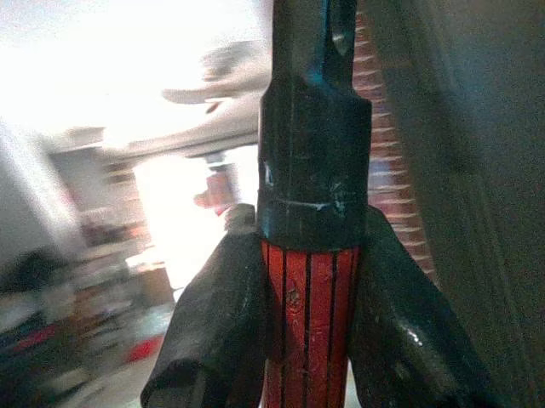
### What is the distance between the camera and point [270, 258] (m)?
0.07

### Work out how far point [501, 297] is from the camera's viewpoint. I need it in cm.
52

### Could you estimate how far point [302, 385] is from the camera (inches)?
3

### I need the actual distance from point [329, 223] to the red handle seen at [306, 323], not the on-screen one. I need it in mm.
22

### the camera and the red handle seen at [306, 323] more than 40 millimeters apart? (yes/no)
Yes.

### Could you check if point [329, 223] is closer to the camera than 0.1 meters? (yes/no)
Yes.

